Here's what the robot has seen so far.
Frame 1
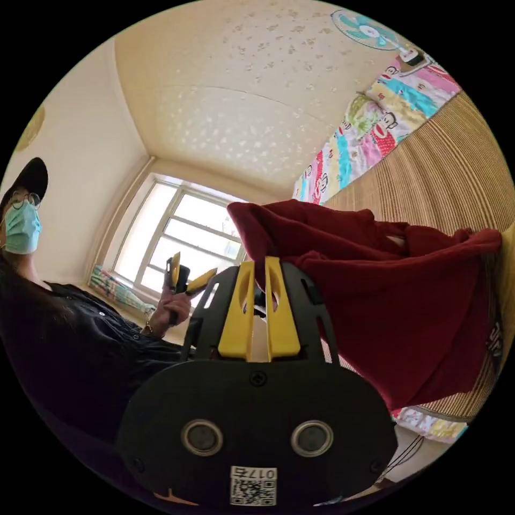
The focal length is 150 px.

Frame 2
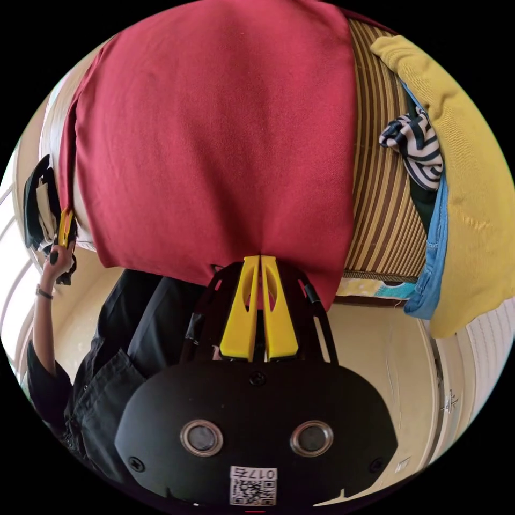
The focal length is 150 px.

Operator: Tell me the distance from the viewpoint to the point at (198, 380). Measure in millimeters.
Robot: 42
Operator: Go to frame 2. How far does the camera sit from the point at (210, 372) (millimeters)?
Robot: 46
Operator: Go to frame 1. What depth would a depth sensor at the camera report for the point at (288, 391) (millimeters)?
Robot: 40
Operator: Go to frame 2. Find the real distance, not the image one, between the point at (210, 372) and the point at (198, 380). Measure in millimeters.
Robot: 6
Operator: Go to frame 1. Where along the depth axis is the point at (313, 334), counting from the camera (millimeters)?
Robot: 65
